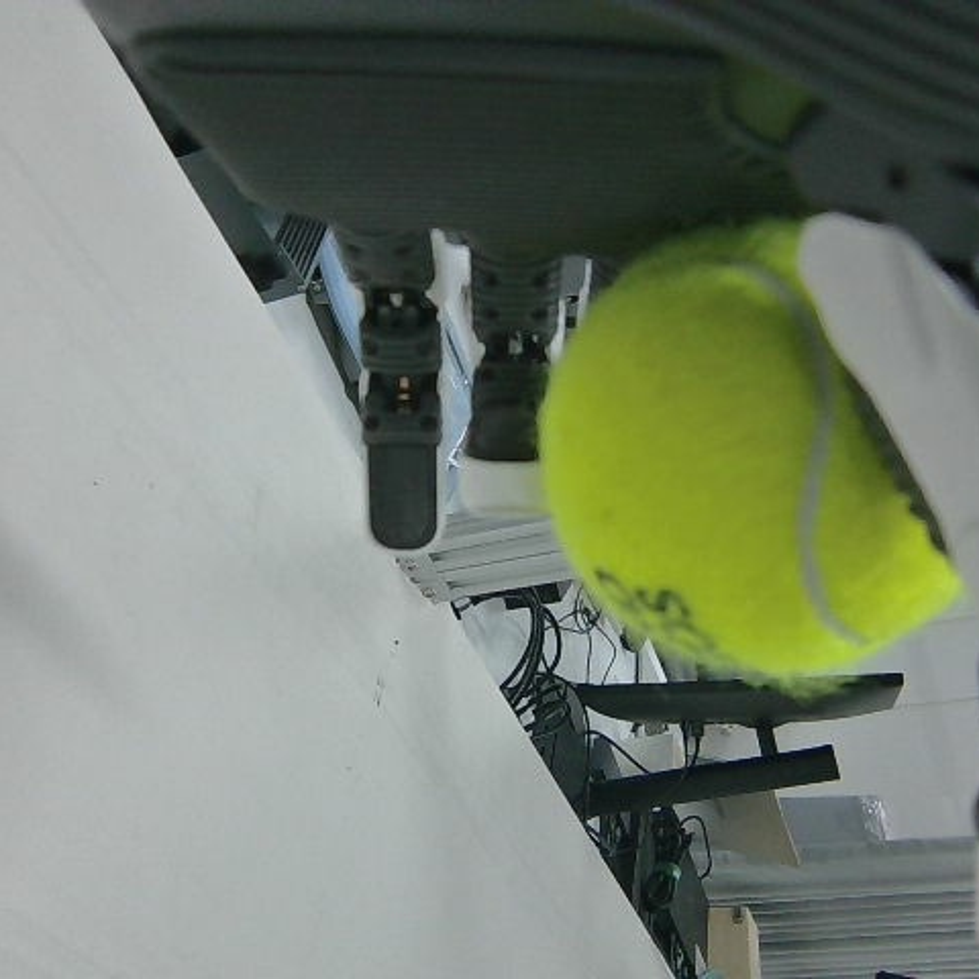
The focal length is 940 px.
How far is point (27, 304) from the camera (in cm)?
41.1
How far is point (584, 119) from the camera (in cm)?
8.5
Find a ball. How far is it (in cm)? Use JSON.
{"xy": [733, 519], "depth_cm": 10.3}
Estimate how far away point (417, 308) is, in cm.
17.2
